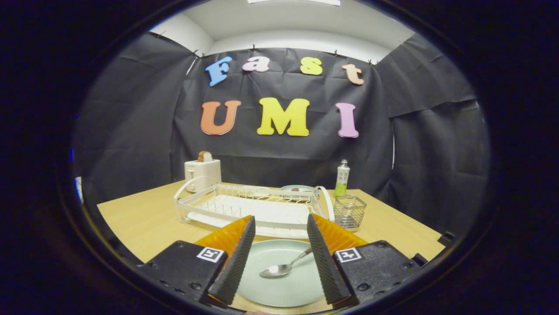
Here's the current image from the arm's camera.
the spot at pixel (239,142) depth value ... 91.5 centimeters
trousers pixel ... Not in view
the toaster depth from viewpoint ... 54.8 centimeters
